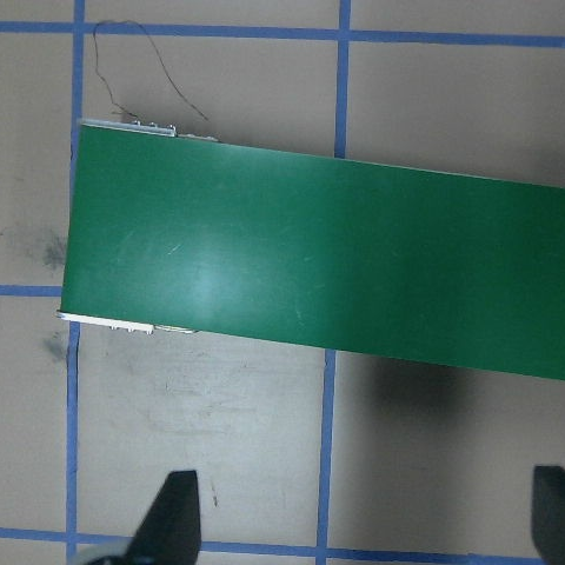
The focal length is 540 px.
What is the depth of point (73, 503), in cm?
52.0
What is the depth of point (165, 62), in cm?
49.4
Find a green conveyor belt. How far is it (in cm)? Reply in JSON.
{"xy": [379, 259], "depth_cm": 42.9}
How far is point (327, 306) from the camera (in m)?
0.43
